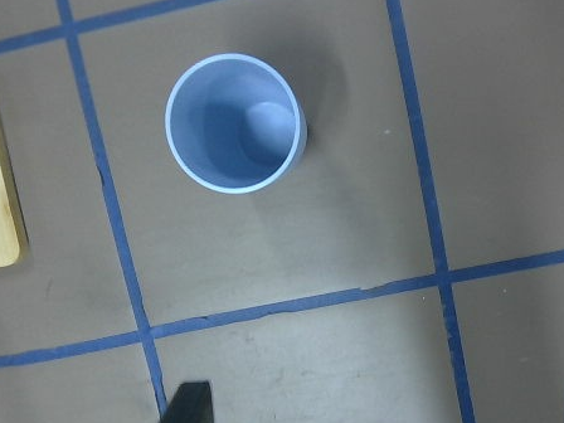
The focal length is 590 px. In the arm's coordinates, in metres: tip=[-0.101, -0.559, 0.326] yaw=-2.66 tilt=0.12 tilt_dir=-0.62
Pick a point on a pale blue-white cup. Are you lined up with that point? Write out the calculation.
Pale blue-white cup: at (237, 132)
Going straight down, the gripper lands at: (390, 256)
Gap right in the image ≈ -0.115 m
Gap up in the image ≈ 0.094 m
Image right, in the arm's axes = (cos(yaw), sin(yaw)) = (cos(-2.66), sin(-2.66)) = (-0.886, -0.463)
Image up, in the arm's axes = (-sin(yaw), cos(yaw)) = (0.463, -0.886)
Move = gap right * image right + gap up * image up = -0.115 * (-0.886, -0.463) + 0.094 * (0.463, -0.886) = (0.145, -0.030) m
Goal = tip + move = (-0.101, -0.559) + (0.145, -0.030) = (0.044, -0.589) m
Distance to move = sqrt(0.145^2 + (-0.030)^2) = 0.148 m
Lined up (within 0.02 m)? 0.148 >= 0.02, so no
